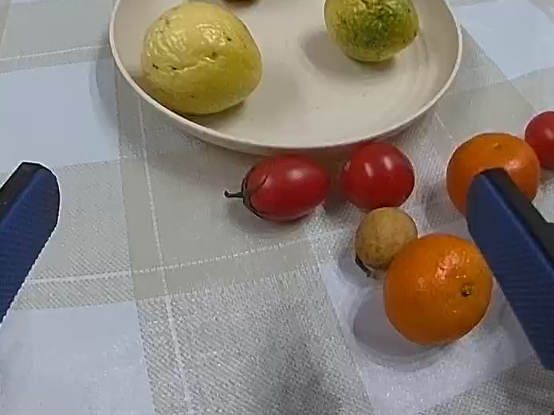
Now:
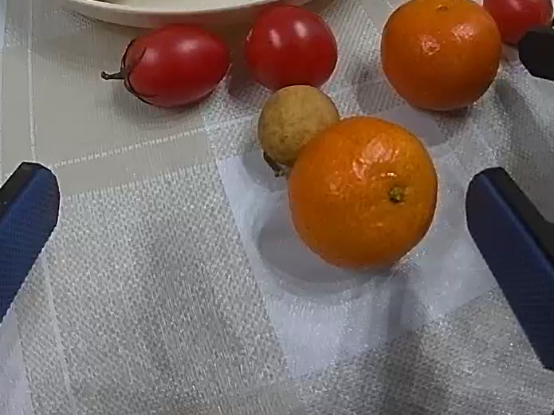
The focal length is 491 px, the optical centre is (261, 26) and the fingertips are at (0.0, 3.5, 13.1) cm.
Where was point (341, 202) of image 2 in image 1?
[429, 297]
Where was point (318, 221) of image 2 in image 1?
[409, 310]
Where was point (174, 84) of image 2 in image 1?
[285, 203]
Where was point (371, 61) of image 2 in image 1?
[436, 184]
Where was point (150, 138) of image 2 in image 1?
[262, 245]
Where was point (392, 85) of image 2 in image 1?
[456, 206]
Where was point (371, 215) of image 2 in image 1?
[449, 305]
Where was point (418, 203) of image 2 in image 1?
[480, 296]
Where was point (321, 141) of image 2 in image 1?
[412, 252]
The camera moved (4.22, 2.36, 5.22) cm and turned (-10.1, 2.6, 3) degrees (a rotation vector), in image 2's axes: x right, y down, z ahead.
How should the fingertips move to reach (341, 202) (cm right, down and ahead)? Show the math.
Match in image 1: (429, 297)
Lens distortion: too large to triangulate
Depth ≈ 14.2 cm
Right of the camera ≈ 2.5 cm
Down from the camera ≈ 5.4 cm
Offset = (right, down, depth) - fingertips = (2.5, 5.4, 14.2) - (0.0, 3.5, 13.1) = (2.5, 1.9, 1.1) cm
If I closed now, would that point be between the fingertips? no
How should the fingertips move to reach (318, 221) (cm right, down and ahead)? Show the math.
Match in image 1: (409, 310)
Lens distortion: too large to triangulate
Depth ≈ 14.6 cm
Right of the camera ≈ 1.8 cm
Down from the camera ≈ 6.2 cm
Offset = (right, down, depth) - fingertips = (1.8, 6.2, 14.6) - (0.0, 3.5, 13.1) = (1.8, 2.7, 1.5) cm
If I closed now, would that point be between the fingertips? no
